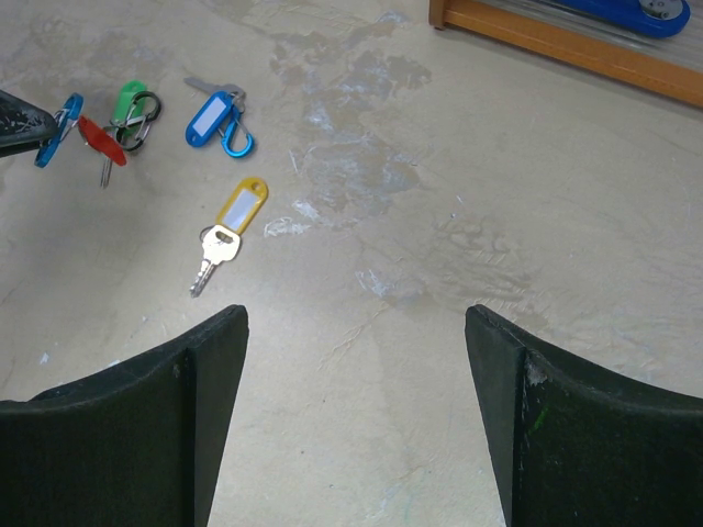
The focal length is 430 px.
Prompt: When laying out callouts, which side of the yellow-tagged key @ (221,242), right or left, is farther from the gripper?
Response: Left.

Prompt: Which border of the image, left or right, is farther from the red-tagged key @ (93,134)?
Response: Right.

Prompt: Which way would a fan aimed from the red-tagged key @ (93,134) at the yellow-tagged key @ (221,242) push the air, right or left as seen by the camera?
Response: Right.

